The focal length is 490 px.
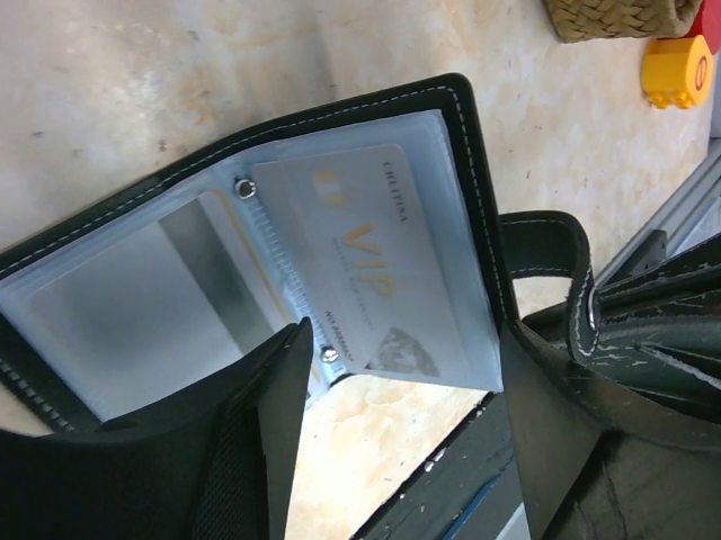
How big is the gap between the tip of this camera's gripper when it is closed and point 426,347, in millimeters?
12

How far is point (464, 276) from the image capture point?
0.133 meters

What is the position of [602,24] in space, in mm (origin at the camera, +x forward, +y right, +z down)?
(226, 118, -121)

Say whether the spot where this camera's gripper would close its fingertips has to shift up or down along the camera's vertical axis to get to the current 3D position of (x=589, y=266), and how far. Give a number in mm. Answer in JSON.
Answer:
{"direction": "up", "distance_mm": 20}

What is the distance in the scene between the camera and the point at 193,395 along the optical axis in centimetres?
9.3

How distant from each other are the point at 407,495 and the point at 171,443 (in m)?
0.225

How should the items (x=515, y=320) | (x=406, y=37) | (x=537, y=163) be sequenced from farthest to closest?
(x=537, y=163)
(x=406, y=37)
(x=515, y=320)

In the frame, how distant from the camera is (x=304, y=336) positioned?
14.1 centimetres

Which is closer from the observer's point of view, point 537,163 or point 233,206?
point 233,206

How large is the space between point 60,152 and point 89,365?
0.056 metres

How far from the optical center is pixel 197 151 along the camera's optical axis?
147 mm

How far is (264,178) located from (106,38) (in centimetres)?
5.2

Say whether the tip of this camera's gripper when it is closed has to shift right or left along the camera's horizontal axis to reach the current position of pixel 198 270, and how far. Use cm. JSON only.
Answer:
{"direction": "left", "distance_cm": 6.3}

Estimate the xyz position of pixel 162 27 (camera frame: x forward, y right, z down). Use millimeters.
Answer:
(134, -52, -65)

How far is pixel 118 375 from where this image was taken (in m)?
0.144

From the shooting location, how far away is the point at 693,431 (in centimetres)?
6.3

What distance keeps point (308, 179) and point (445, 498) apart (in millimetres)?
224

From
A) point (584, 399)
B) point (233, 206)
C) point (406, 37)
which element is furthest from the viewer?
point (406, 37)

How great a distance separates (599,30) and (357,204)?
18.2cm

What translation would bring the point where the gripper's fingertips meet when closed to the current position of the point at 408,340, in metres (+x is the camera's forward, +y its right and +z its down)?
(0.010, 0.002, 0.004)

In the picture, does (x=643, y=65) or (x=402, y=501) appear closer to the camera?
(x=402, y=501)

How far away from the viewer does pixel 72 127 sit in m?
0.127

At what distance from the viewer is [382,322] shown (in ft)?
0.530

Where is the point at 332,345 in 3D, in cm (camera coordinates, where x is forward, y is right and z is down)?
(18.5, -1.0, 2.9)

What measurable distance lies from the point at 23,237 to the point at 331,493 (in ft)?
0.529

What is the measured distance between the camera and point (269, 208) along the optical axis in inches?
6.30

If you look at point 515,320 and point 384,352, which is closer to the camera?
point 515,320
